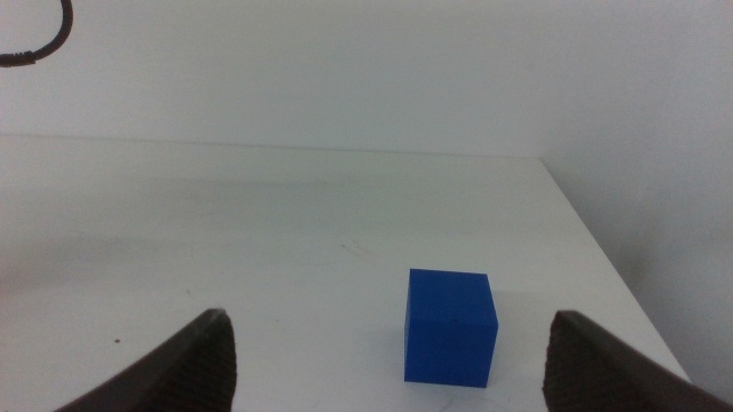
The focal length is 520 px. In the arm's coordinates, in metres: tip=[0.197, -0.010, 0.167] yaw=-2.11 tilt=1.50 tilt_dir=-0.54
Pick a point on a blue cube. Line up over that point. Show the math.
Blue cube: at (450, 326)
Spot straight below the gripper: below the image
Error right in the image ~ 0.044 m
Error up in the image ~ 0.141 m
Image right, in the arm's axes = (cos(yaw), sin(yaw)) = (cos(-2.11), sin(-2.11)) = (-0.513, -0.858)
Image up, in the arm's axes = (-sin(yaw), cos(yaw)) = (0.858, -0.513)
Move = error right * image right + error up * image up = 0.044 * (-0.513, -0.858) + 0.141 * (0.858, -0.513) = (0.098, -0.110) m
Target = tip + move = (0.197, -0.010) + (0.098, -0.110) = (0.295, -0.120) m
Length of the move = sqrt(0.098**2 + (-0.110)**2) = 0.147 m
Lined up already (within 0.02 m)? 0.147 >= 0.02, so no
